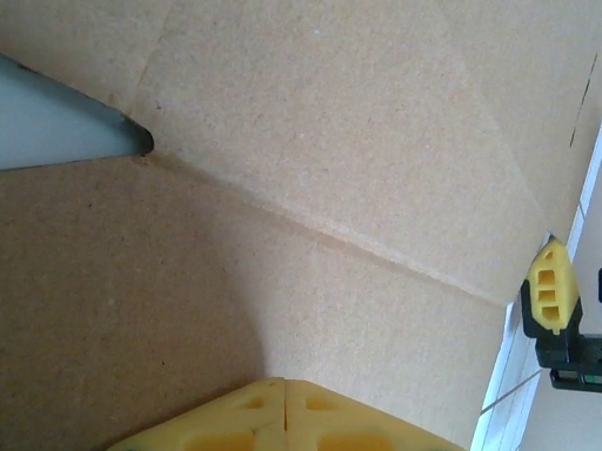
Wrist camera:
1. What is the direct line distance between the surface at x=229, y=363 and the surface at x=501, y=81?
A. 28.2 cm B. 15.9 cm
B
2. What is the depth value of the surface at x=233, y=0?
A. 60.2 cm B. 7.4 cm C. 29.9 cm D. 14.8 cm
B
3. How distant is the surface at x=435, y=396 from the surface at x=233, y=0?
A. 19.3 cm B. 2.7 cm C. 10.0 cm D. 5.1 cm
A
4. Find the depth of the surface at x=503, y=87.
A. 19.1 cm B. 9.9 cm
A
